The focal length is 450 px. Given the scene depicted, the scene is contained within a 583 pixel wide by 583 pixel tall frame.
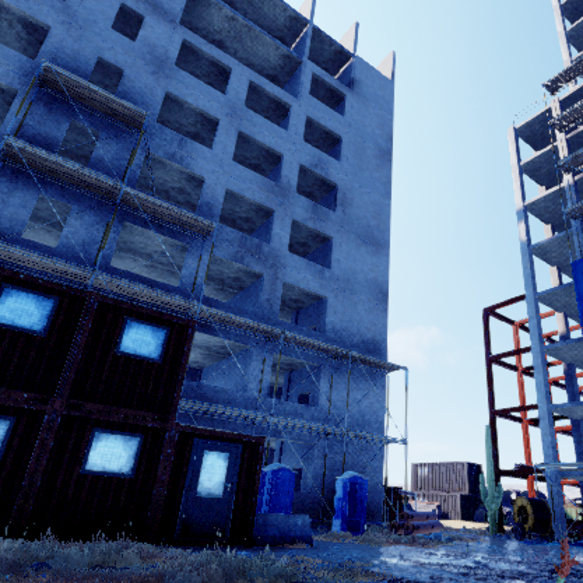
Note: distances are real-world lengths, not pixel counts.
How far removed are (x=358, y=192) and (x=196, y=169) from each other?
1099cm

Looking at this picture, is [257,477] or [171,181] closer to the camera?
[257,477]

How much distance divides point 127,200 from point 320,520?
1598 centimetres

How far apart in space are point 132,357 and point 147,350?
1.27 ft

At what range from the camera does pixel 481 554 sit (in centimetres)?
1280

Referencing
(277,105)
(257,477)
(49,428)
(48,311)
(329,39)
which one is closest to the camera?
(49,428)

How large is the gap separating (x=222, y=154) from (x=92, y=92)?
6415 millimetres

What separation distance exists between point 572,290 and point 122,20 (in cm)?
3184

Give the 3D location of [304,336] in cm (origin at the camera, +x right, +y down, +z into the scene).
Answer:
(72, 216, 2145)

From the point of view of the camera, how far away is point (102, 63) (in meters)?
23.9

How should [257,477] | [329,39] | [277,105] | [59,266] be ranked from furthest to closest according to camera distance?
[329,39], [277,105], [59,266], [257,477]

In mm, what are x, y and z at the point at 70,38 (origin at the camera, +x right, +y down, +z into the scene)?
(-9850, -11513, 22231)

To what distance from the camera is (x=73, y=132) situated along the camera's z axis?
22724 millimetres

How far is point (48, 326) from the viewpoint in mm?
10474

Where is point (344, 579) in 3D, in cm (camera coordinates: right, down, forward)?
(84, 441, 668)

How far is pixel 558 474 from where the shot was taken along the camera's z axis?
81.7 ft

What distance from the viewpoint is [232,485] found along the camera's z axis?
1128 centimetres

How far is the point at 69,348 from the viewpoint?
10.6 m

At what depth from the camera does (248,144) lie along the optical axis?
89.9ft

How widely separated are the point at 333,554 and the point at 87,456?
597 centimetres

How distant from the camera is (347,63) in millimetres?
34727

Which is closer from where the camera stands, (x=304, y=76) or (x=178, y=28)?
(x=178, y=28)
